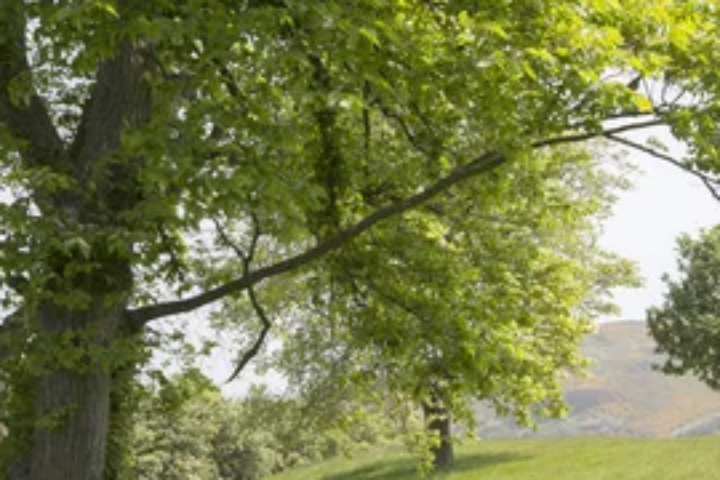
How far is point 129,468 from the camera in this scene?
14.4 m

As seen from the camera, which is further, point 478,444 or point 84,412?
point 478,444

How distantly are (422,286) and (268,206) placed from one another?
386cm

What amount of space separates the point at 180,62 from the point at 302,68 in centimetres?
188

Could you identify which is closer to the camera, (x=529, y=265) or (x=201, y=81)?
(x=201, y=81)

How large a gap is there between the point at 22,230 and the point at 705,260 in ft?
107

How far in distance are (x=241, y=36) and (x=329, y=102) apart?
39.7 inches

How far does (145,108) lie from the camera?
1156cm

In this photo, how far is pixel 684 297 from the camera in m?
38.3

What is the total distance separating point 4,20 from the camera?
31.4ft

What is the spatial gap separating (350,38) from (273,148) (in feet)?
3.71

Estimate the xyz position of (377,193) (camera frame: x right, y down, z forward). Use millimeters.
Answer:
(206, -524, 12626)

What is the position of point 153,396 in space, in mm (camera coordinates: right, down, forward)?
(-2398, 1823, 12777)

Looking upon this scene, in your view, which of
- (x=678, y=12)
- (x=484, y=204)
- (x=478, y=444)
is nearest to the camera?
(x=678, y=12)

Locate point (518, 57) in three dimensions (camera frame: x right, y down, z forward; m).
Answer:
(1.36, -1.55, 9.44)

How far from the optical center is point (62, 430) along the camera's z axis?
35.4ft

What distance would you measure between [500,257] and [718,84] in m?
5.17

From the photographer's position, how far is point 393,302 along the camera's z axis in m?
12.8

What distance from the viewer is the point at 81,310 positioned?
10776 mm

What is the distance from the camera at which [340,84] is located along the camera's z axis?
978 cm

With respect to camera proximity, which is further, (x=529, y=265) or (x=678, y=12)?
(x=529, y=265)

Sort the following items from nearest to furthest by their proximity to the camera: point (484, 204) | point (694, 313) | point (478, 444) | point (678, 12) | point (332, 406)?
1. point (678, 12)
2. point (484, 204)
3. point (332, 406)
4. point (694, 313)
5. point (478, 444)

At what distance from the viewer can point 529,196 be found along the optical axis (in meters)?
14.7
